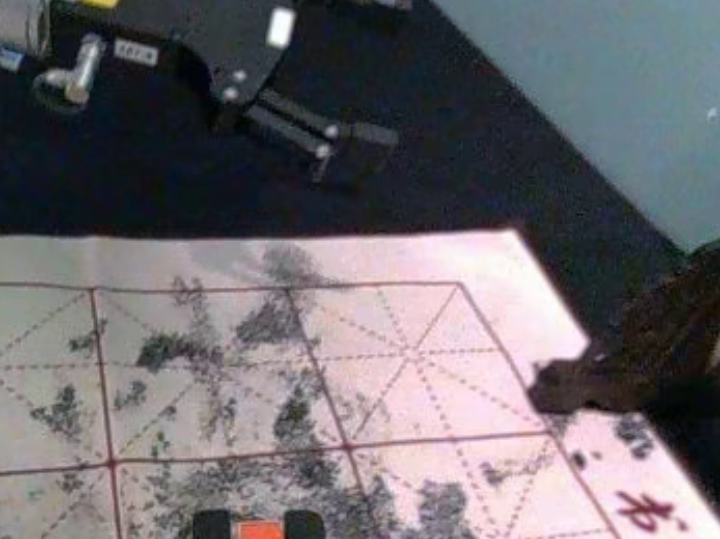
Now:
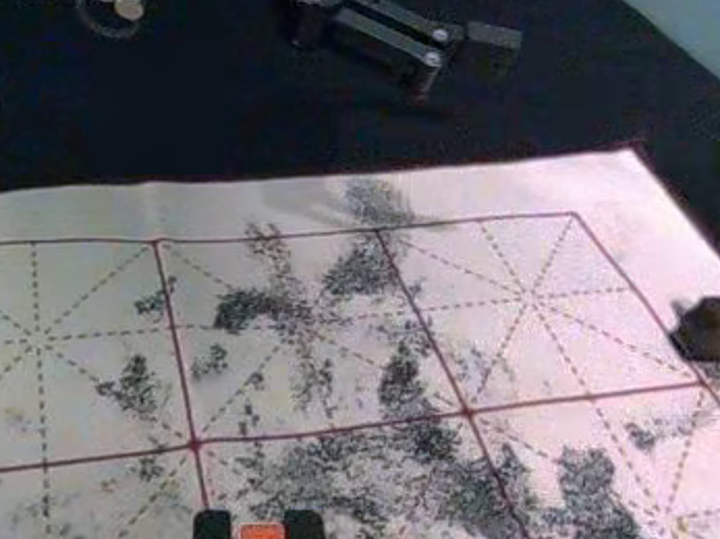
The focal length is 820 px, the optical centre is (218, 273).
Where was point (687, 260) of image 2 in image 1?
[550, 327]
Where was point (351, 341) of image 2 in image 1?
[255, 382]
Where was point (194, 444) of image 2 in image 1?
[111, 463]
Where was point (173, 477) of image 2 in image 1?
[91, 490]
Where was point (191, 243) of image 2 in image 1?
[123, 292]
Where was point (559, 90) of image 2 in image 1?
[459, 174]
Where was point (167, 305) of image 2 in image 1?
[97, 344]
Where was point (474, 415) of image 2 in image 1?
[352, 450]
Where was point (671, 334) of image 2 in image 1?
[528, 390]
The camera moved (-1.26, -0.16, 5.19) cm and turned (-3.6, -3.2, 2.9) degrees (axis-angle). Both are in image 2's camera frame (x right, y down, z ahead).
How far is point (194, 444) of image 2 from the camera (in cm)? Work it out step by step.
In image 1: (111, 463)
Lens distortion: small
With the camera's turn undone = (111, 463) rotated by (3.6, 3.2, -2.9) degrees = (167, 412)
Parallax in y = 412 - 444 = -32 px
Pixels from centre = 412 - 273 = 139 px
Depth = (focal length × move down - pixels from centre × move ahead) / parallax = (820 × (-0.16) - 139 × 5.19) / (-32) = (-131.2 - 721.41) / (-32) = -852.61 / (-32) = 26.6 cm
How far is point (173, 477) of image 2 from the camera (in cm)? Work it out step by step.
In image 1: (91, 490)
Lens distortion: small
With the camera's turn undone = (91, 490) rotated by (3.6, 3.2, -2.9) degrees = (149, 439)
Parallax in y = 439 - 477 = -38 px
Pixels from centre = 439 - 273 = 166 px
Depth = (focal length × move down - pixels from centre × move ahead) / parallax = (820 × (-0.16) - 166 × 5.19) / (-38) = (-131.2 - 861.54) / (-38) = -992.74 / (-38) = 26.1 cm
